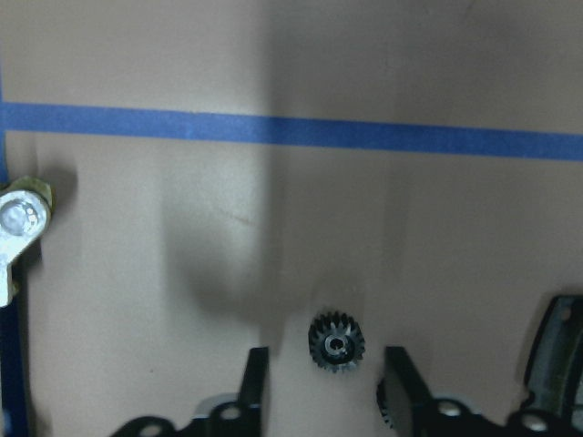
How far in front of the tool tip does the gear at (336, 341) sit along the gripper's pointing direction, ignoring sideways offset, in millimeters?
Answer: 8
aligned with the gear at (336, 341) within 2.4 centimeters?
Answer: yes
